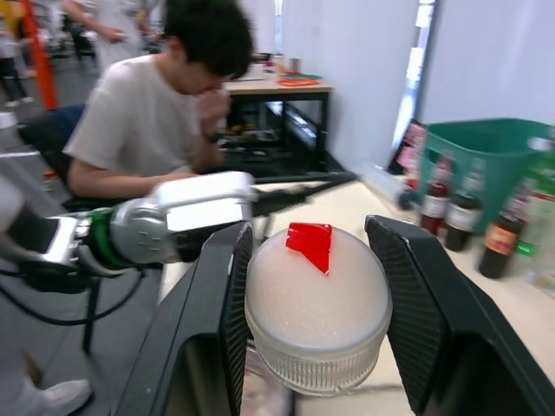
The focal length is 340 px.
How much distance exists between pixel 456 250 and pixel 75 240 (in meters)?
0.526

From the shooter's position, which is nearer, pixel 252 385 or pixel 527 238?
pixel 252 385

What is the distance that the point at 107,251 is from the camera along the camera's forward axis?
0.977 feet

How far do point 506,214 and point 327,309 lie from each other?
0.478 m

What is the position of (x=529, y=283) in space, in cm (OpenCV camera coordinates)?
(35.0, 11.0, 46.6)

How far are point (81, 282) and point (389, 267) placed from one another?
0.323 meters

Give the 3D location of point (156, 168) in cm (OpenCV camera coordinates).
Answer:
(-33.4, -10.0, 93.6)

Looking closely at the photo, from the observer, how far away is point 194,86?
0.850m

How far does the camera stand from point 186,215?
0.159 meters

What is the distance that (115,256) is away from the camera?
11.79 inches

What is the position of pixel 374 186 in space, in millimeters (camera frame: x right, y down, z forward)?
(197, -37, 693)

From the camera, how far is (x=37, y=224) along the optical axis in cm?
30.7

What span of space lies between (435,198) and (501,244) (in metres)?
0.114

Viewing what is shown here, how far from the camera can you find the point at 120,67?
83.0cm

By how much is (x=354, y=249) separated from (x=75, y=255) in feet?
0.982

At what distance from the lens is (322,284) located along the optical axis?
82 mm

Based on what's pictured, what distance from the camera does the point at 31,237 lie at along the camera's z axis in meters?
0.299

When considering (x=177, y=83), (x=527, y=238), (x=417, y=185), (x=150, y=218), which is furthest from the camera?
(x=177, y=83)

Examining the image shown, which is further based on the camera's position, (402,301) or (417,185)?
(417,185)

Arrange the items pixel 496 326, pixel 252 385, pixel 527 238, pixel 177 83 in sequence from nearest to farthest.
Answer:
pixel 496 326 < pixel 252 385 < pixel 527 238 < pixel 177 83

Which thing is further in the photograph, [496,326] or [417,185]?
[417,185]

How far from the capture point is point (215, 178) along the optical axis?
0.169 meters

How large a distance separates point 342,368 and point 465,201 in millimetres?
509
